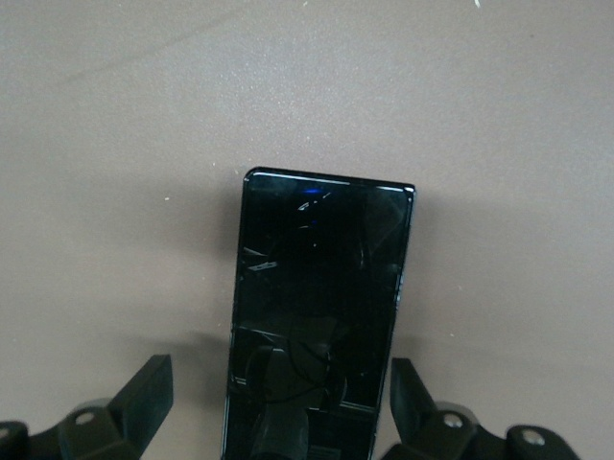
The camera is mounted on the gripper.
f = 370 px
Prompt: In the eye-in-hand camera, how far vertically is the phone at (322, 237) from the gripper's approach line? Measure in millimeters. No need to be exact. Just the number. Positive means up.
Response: 58

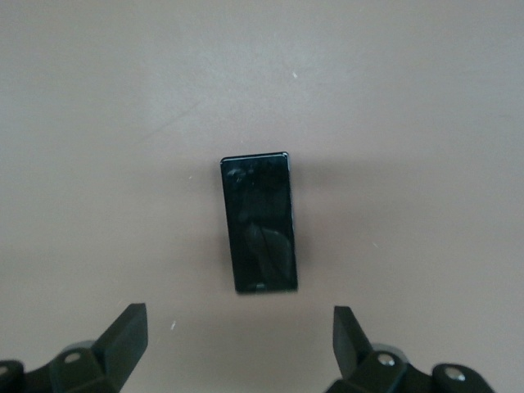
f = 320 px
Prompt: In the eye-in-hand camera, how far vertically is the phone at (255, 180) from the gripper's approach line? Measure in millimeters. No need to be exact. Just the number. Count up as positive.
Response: 58

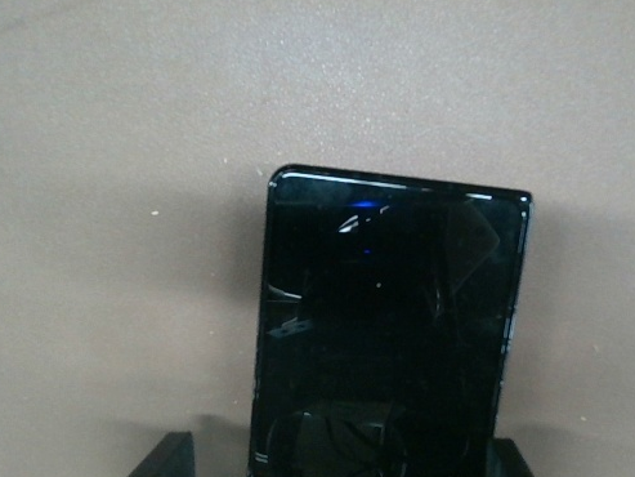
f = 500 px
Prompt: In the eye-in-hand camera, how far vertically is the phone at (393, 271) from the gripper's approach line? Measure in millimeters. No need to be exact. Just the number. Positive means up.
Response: 61

